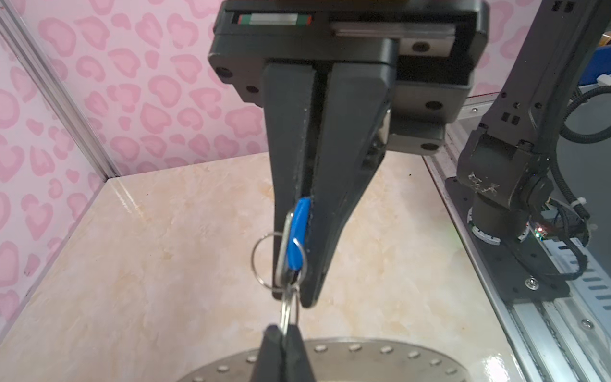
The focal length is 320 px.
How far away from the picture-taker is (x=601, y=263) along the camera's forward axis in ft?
1.388

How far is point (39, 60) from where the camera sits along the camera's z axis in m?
0.595

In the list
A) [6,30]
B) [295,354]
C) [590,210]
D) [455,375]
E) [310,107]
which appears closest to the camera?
[295,354]

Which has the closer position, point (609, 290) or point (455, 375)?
point (455, 375)

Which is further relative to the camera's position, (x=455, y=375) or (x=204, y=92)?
(x=204, y=92)

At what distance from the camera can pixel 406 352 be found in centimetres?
12.6

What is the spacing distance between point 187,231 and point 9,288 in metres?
0.317

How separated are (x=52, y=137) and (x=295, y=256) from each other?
0.773 metres

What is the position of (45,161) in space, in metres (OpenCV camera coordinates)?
(-0.541, -0.059, 0.625)

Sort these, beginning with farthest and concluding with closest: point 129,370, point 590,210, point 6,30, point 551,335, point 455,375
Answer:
point 6,30 → point 590,210 → point 129,370 → point 551,335 → point 455,375

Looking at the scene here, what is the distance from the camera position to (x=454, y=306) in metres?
0.418

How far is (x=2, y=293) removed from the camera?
528 millimetres

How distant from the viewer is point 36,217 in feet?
1.959

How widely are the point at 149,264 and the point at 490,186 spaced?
51.6cm

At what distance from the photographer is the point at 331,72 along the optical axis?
109mm

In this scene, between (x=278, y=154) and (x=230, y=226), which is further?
(x=230, y=226)

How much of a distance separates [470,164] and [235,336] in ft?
1.169

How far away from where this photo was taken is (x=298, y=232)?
109 millimetres

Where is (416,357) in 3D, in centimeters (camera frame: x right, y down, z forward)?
(3.9, 5.6, 12.7)

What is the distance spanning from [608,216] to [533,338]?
208 millimetres

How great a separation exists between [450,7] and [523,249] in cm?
42.0

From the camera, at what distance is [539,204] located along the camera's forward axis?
0.388 meters

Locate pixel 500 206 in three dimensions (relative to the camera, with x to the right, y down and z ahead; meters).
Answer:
(0.231, 0.014, 0.411)
